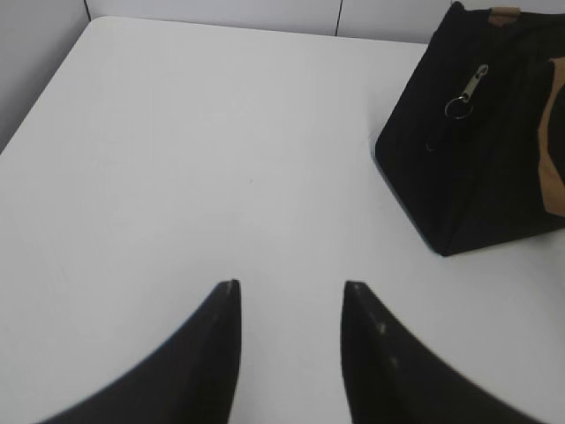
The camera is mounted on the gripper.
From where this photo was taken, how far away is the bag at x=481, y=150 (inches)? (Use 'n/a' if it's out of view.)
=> Approx. 14.5 inches
